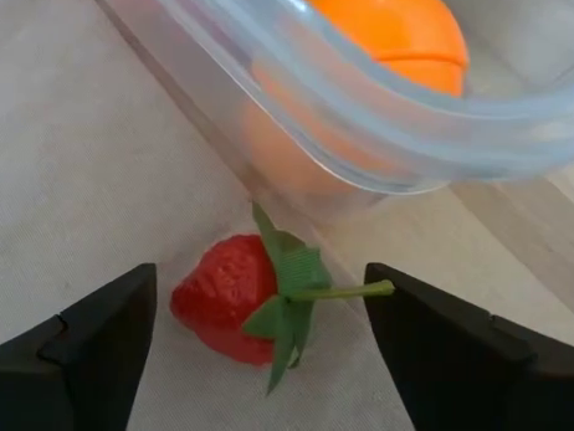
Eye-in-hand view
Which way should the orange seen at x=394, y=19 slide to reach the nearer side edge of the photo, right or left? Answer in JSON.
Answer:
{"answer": "right"}
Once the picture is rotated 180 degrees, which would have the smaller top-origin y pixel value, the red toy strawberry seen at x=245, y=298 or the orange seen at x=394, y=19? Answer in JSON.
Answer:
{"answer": "the red toy strawberry"}
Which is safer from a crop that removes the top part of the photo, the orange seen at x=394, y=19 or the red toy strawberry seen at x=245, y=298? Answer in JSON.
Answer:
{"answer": "the red toy strawberry"}
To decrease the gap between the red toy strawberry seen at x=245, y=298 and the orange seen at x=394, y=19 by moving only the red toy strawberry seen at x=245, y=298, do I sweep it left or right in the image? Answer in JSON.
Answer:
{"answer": "right"}
